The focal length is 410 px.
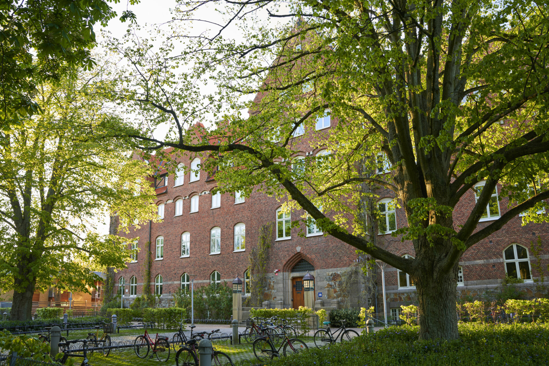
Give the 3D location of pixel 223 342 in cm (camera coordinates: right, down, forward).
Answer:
(-195, 610, 1577)

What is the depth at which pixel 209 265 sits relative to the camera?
2966 cm

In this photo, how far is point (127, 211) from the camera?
71.3ft

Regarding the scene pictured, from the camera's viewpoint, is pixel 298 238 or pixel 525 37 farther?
pixel 298 238

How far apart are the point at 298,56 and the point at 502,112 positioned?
5.60 m

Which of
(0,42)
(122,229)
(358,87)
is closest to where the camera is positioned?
(0,42)

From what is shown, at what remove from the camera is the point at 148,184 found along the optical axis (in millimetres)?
23340

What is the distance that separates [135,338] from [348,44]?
16263 mm

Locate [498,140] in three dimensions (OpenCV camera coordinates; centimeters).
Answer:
(705, -135, 1289)

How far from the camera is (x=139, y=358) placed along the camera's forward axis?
40.6 ft

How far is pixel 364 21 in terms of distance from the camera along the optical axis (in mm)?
8245

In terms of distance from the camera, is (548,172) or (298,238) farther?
(298,238)

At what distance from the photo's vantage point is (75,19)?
6.11m

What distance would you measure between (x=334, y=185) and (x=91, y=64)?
23.6 feet

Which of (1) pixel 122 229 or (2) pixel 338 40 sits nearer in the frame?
(2) pixel 338 40

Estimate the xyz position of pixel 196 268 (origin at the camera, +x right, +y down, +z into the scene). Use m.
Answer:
(-5.76, 6.37, 30.54)

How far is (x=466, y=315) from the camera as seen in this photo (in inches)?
696

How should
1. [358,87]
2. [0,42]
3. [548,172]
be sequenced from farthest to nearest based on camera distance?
[358,87], [548,172], [0,42]

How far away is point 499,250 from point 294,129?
12517mm

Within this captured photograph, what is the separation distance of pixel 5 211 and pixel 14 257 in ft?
12.6

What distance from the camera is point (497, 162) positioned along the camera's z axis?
7.71 metres

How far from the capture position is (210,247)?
3016cm

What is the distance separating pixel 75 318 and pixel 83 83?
1233 centimetres
